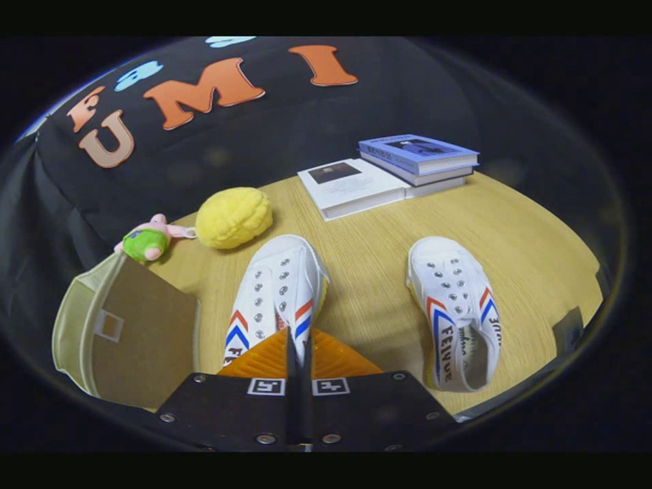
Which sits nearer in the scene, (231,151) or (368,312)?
(368,312)

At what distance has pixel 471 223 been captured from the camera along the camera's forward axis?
318mm

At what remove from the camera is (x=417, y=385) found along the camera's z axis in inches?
2.54

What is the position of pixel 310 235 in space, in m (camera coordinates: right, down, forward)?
(-0.026, -0.018, 0.380)

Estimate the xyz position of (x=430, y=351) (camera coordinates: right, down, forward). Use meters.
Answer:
(0.108, 0.120, 0.181)

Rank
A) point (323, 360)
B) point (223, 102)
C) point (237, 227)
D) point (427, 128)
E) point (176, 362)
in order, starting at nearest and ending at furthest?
point (323, 360)
point (176, 362)
point (237, 227)
point (223, 102)
point (427, 128)

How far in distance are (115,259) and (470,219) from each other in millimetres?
528

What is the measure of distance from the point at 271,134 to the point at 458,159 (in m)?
0.58

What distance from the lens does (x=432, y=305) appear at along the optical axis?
0.18 m

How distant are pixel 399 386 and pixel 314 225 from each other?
35.8cm

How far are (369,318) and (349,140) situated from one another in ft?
2.33

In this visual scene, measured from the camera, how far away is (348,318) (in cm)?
23.7

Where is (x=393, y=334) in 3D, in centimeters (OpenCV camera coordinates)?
(7.3, 10.6, 20.8)

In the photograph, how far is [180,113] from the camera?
49.4 cm

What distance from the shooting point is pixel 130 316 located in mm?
153

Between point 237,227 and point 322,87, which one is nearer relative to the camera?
point 237,227

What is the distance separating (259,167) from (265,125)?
174 millimetres

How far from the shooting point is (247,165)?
2.304ft

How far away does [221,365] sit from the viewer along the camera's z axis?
0.21 meters

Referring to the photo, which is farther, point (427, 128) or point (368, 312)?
point (427, 128)

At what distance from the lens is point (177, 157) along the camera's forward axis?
60.4cm

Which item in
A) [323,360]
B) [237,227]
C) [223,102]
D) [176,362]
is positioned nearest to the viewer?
[323,360]

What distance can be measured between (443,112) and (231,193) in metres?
0.88
